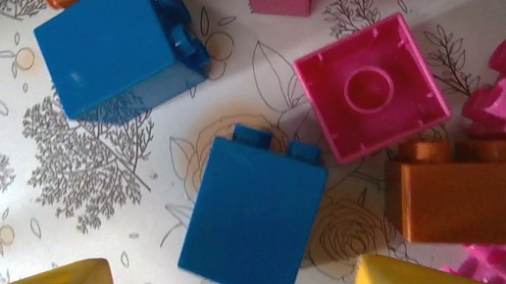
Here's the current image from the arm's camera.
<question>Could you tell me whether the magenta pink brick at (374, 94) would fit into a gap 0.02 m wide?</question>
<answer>no</answer>
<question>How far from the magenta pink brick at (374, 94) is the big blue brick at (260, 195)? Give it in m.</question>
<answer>Around 0.042 m, point to point.</answer>
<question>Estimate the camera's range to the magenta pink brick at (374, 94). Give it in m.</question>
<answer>Depth: 0.106 m.</answer>
